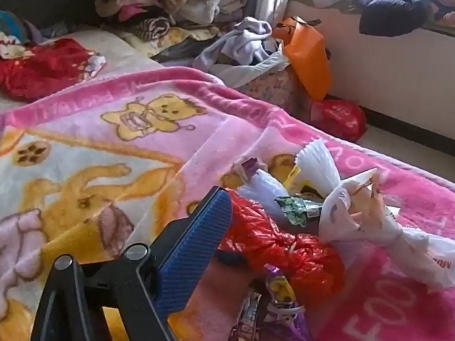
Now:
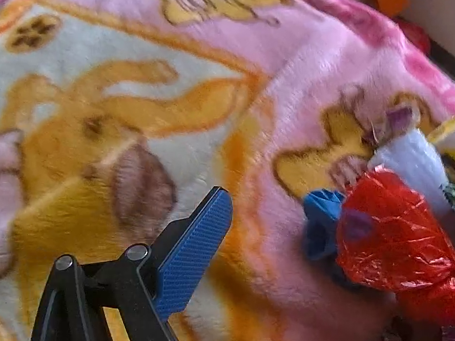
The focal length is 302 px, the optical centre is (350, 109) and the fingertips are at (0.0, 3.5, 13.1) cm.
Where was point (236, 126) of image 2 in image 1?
[164, 189]
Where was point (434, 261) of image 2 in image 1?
[261, 235]
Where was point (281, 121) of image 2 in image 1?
[190, 184]
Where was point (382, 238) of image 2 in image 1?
[231, 226]
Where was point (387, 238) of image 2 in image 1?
[233, 225]
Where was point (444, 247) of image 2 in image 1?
[269, 227]
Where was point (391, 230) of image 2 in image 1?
[236, 220]
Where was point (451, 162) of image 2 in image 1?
[310, 188]
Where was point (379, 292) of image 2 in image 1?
[244, 263]
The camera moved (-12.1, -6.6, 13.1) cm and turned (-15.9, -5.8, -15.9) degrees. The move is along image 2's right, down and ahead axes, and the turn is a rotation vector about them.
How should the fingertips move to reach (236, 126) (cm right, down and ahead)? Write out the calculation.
Match in image 1: (164, 189)
Lens distortion: too large to triangulate
Depth by eye ≈ 20.5 cm
Right of the camera ≈ -8.2 cm
Down from the camera ≈ 1.2 cm
Offset = (right, down, depth) - fingertips = (-8.2, 1.2, 20.5) - (0.0, 3.5, 13.1) = (-8.2, -2.3, 7.4) cm
Between the fingers? no
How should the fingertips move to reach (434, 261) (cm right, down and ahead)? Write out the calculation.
Match in image 1: (261, 235)
Lens distortion: too large to triangulate
Depth by eye ≈ 15.0 cm
Right of the camera ≈ 4.7 cm
Down from the camera ≈ 8.6 cm
Offset = (right, down, depth) - fingertips = (4.7, 8.6, 15.0) - (0.0, 3.5, 13.1) = (4.7, 5.1, 1.9) cm
Between the fingers? no
